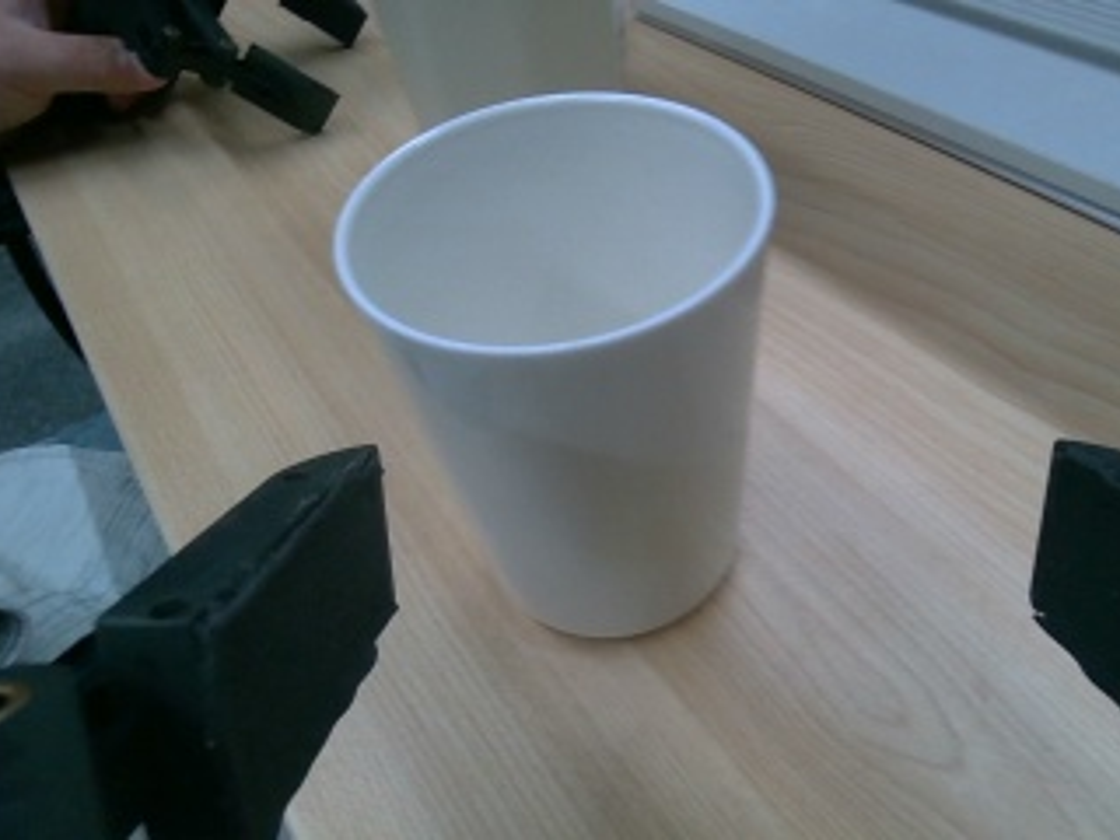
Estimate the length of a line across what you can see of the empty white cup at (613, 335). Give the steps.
True size ≈ 11.0 cm
Endpoints: (489, 108), (733, 553)
Size in the image = √((733 − 489)² + (553 − 108)²) = 508 px
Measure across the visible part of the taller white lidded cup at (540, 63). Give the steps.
True size ≈ 7.3 cm
Endpoints: (397, 63), (624, 63)
Size in the image = 624 − 397 = 227 px
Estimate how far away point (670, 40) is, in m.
0.391
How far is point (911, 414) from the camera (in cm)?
22.3
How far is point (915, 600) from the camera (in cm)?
18.6
